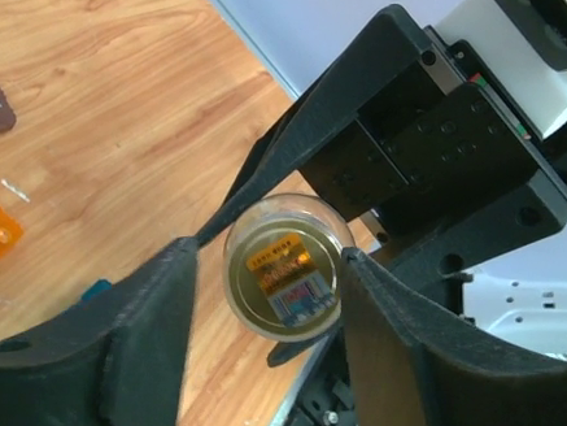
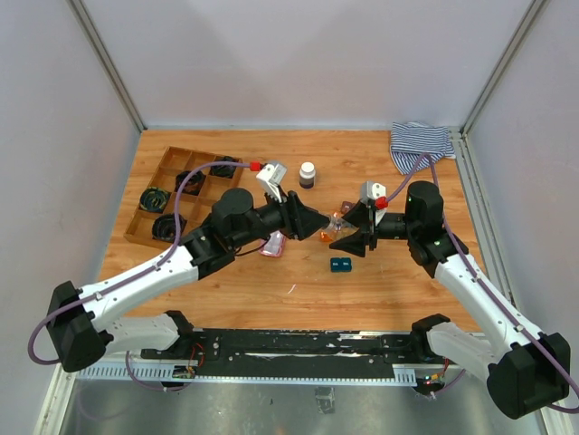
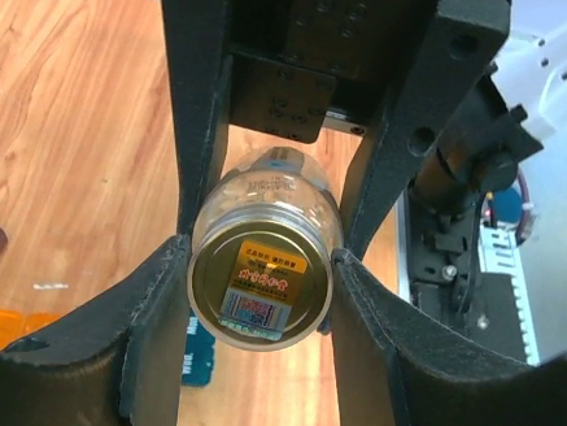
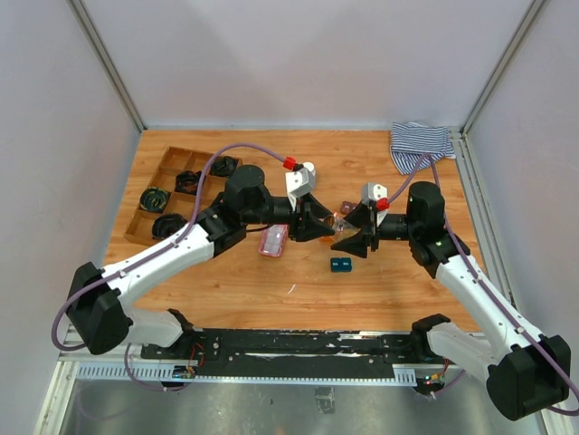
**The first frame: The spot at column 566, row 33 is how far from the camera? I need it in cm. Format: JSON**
{"result_cm": 15.4}

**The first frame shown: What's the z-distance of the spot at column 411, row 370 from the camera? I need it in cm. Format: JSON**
{"result_cm": 7.1}

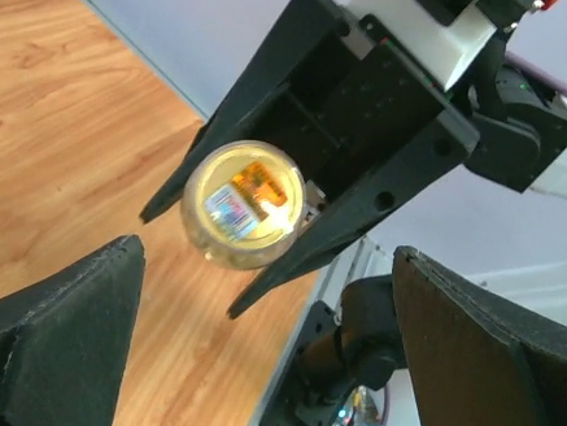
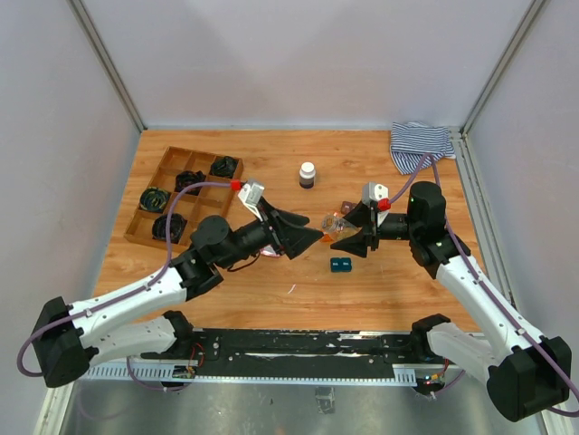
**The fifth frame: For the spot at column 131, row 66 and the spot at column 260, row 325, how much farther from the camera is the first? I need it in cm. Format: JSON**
{"result_cm": 11.3}

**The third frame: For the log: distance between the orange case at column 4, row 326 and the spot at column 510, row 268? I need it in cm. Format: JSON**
{"result_cm": 44.6}

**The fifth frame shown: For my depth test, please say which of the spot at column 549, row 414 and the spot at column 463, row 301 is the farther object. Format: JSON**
{"result": "spot at column 463, row 301"}

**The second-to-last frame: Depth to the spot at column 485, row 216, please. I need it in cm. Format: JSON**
{"result_cm": 75.3}

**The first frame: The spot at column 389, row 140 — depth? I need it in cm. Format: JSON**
{"result_cm": 21.1}

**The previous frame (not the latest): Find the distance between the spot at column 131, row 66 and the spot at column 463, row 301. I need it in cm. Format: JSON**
{"result_cm": 65.1}

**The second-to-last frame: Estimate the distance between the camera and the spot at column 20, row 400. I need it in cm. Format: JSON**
{"result_cm": 7.9}

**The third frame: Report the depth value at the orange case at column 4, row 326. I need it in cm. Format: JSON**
{"result_cm": 35.5}

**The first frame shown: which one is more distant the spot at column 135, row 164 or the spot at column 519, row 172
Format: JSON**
{"result": "spot at column 135, row 164"}

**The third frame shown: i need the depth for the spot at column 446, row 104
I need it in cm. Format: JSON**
{"result_cm": 15.4}

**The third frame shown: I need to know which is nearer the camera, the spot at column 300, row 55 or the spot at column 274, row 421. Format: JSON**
{"result": "spot at column 300, row 55"}

